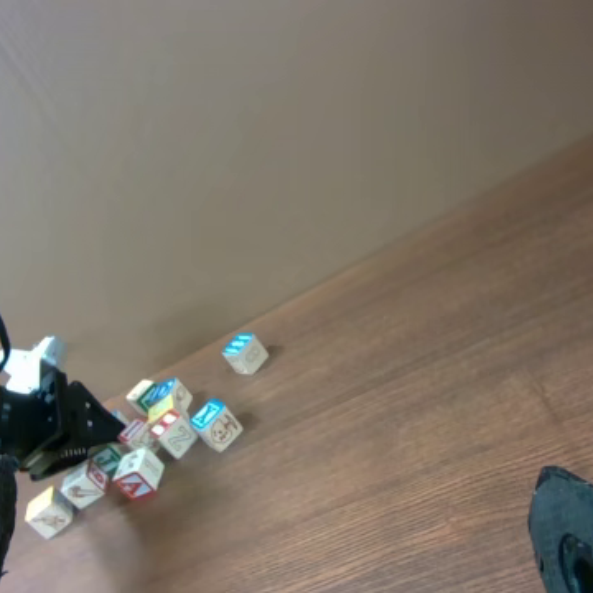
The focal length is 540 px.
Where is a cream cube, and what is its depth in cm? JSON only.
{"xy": [86, 480], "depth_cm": 51.1}
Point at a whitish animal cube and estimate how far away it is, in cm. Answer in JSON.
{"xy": [214, 420], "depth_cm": 45.9}
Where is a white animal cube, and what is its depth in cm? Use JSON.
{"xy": [50, 511], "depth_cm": 50.4}
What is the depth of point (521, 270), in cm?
43.4
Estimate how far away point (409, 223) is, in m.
0.608
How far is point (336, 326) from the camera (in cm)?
52.8
